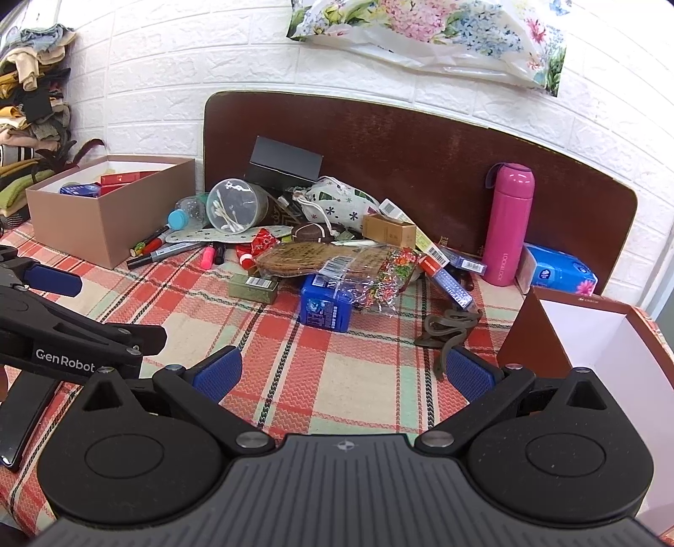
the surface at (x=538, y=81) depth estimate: 13.6 inches
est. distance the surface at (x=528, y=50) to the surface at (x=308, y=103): 14.6 inches
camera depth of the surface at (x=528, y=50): 12.6 inches
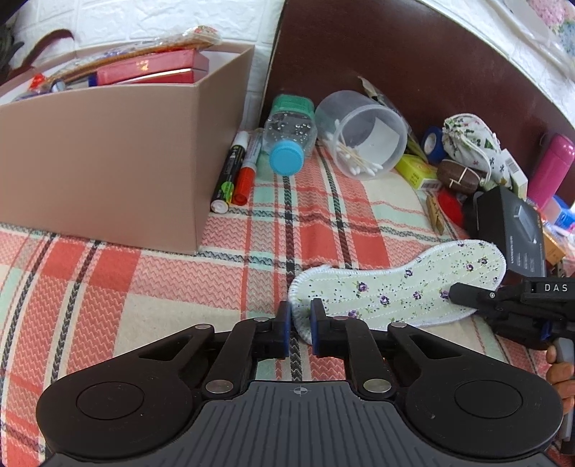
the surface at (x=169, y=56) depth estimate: 7.0 inches
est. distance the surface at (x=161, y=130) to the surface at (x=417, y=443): 6.0 inches
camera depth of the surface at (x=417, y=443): 1.5 inches
